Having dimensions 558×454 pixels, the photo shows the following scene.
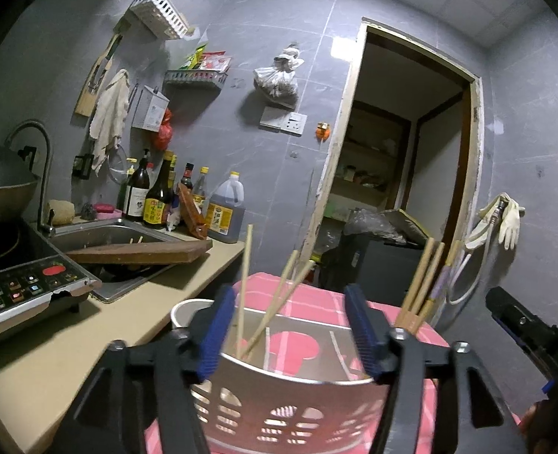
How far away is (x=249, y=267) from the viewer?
91.0 cm

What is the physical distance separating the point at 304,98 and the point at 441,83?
1.285m

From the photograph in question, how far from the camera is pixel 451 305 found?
84.5 centimetres

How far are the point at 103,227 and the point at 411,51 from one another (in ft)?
5.235

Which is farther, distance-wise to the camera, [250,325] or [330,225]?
[330,225]

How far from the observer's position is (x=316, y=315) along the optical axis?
1.370 feet

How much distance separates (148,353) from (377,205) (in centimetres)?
230.6

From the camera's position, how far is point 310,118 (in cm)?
83.3

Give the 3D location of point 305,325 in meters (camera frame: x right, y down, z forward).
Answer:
(0.022, 0.084, 0.183)

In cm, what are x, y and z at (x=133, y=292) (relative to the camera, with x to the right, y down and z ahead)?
(-24.8, 10.8, 32.0)

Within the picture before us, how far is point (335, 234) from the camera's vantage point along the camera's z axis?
2076 mm

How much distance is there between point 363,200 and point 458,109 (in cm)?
126.2

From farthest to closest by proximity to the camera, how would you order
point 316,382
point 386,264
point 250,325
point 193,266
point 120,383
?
point 386,264
point 193,266
point 250,325
point 316,382
point 120,383

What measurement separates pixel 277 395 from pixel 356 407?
0.059m

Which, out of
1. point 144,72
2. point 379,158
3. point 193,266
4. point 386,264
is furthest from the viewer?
point 379,158

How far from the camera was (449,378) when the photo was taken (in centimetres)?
4.9

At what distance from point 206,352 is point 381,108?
2488 millimetres

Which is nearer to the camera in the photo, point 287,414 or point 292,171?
point 287,414

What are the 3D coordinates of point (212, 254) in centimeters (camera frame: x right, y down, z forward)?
(-19.3, 7.9, 64.1)

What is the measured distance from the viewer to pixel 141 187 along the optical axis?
699mm

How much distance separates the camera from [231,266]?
89.9cm

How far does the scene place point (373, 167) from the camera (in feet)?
6.844

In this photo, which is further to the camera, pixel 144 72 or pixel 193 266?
pixel 144 72
